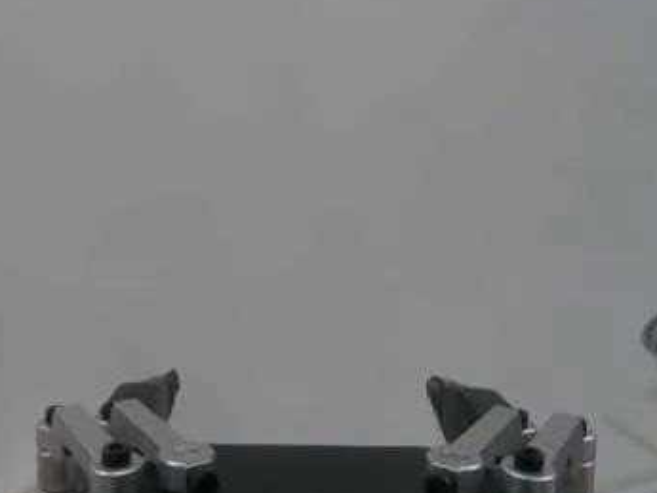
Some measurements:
the depth at point (305, 176), in inches? Just the number.
27.5
Estimate the distance between the camera and point (130, 82). Use inches. Just the number.
27.8
Give me the range from the camera to point (581, 195). Use inches. Just the number.
27.0
Find the distance between point (155, 101) and the camera. Use inches. Just the number.
27.7
How far off is point (581, 195) from point (155, 101), in inches? Just the number.
19.0
Point (598, 58) — depth, in inches? Just the number.
26.8
Estimate the distance between the camera and point (8, 295). Use inches. Just the number.
28.3
In the actual world, point (598, 58) is how far from point (130, 82), in inches? Just the number.
20.3
